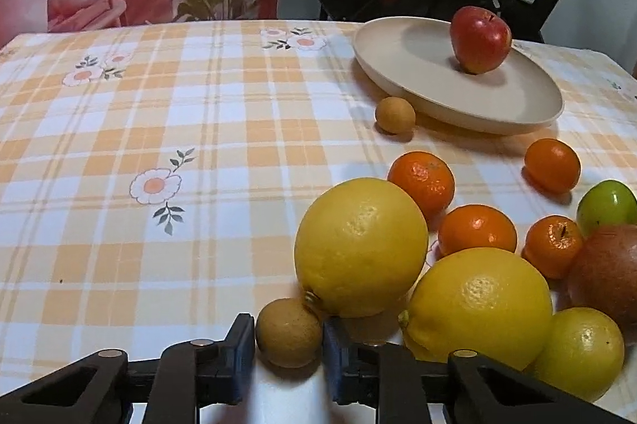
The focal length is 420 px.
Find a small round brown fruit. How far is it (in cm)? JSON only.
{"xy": [289, 328], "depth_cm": 14.9}
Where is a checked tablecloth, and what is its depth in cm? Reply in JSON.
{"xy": [127, 127], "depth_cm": 27.6}
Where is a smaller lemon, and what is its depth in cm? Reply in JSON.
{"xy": [580, 351], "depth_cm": 13.1}
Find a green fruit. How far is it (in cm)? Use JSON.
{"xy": [608, 208], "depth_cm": 19.2}
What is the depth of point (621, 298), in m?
0.143
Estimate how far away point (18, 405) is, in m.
0.063
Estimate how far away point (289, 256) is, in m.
0.208
